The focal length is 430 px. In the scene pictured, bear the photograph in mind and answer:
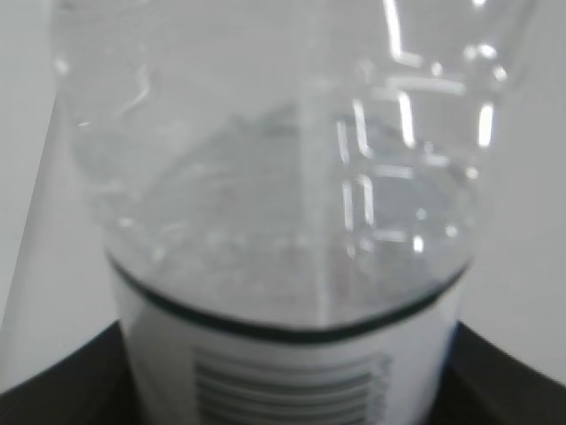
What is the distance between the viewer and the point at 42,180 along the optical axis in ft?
1.385

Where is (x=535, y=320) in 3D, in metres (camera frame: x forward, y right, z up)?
(0.283, 0.162, -0.081)

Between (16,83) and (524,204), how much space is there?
48.6cm

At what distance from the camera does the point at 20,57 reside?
0.454 metres

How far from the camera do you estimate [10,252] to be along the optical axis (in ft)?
1.343

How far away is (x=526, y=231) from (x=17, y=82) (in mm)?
489

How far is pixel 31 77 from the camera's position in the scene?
0.447 meters

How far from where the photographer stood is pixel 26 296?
1.295 feet

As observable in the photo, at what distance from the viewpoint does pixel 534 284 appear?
0.965 ft

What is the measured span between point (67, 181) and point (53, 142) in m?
0.047

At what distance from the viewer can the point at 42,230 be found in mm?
404

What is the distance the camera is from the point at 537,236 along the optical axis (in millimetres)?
308

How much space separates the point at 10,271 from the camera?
0.407 m

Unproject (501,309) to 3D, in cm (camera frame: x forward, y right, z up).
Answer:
(30.0, 14.8, -7.7)

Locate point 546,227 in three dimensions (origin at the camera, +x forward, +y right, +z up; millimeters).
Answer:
(308, 184, -22)
